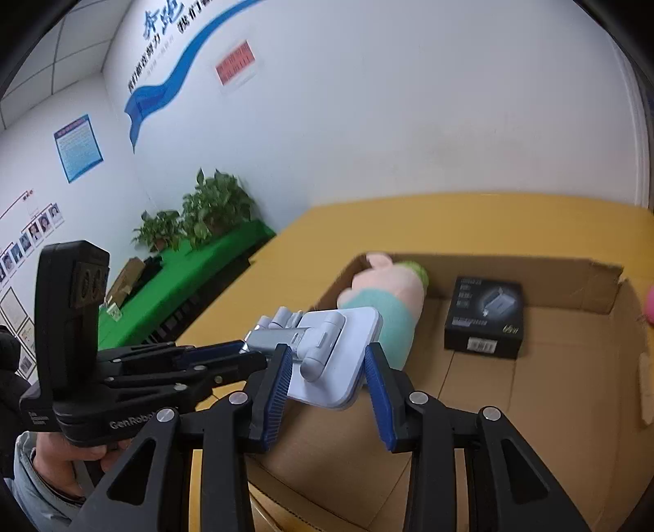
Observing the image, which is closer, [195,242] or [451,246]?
[451,246]

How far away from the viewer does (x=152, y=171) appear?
1.475 metres

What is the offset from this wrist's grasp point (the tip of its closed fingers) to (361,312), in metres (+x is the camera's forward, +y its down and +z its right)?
(0.009, -0.021, 0.018)

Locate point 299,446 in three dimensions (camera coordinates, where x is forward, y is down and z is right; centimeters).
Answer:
(25.2, 19.2, -3.3)

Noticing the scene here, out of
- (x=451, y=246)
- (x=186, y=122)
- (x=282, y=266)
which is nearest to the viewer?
(x=451, y=246)

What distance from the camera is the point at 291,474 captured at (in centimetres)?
22.4

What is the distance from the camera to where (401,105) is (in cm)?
58.3

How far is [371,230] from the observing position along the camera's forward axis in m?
0.646

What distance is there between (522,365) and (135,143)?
2.499m

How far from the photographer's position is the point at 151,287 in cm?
106.2

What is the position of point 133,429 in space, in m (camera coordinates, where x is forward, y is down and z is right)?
(0.077, 0.069, -0.092)

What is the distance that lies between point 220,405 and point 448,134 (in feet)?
2.602

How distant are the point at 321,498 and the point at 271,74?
112.5cm

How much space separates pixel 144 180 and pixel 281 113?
5.497ft

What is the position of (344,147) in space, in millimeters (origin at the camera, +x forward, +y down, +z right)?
(770, -469, 59)

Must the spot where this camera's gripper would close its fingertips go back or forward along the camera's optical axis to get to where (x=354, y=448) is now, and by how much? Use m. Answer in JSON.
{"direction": "forward", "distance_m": 0.102}

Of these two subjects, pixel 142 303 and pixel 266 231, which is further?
pixel 266 231

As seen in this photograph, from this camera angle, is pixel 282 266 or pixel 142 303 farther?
pixel 142 303

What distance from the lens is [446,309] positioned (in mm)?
341

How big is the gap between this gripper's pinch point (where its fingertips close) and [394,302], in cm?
16.3

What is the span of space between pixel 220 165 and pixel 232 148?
0.157 meters

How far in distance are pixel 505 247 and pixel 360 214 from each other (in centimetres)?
46.5

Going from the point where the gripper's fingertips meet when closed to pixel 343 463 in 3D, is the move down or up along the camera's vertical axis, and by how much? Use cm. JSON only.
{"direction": "down", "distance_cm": 15.5}

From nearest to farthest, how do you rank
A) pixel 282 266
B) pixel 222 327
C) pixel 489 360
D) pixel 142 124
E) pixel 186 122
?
1. pixel 489 360
2. pixel 222 327
3. pixel 282 266
4. pixel 186 122
5. pixel 142 124

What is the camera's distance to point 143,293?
1058 mm

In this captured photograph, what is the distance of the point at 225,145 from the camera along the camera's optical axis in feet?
3.291

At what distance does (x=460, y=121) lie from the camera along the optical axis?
52.8 cm
